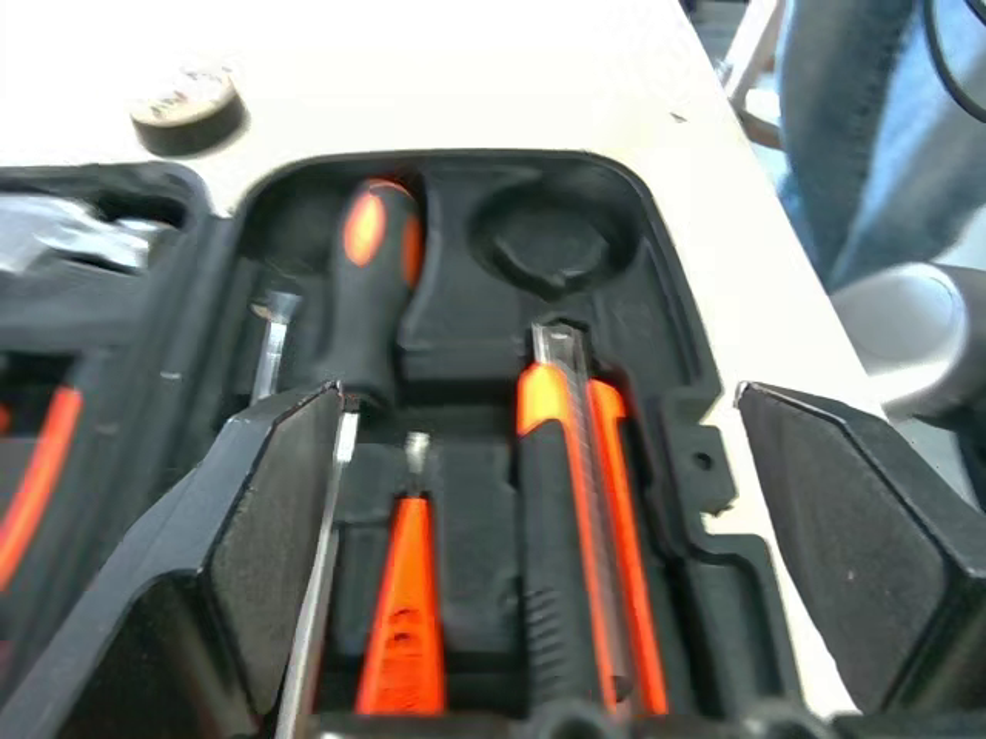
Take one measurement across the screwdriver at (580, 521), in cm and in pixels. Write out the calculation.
Real size ≈ 2.6 cm
Edge pixels: (525, 527), (634, 517)
Size in the image = √((634 - 525)² + (527 - 517)²) = 109 px
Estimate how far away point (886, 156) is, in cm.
71.6
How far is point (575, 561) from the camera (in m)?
0.131
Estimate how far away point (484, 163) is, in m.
0.197
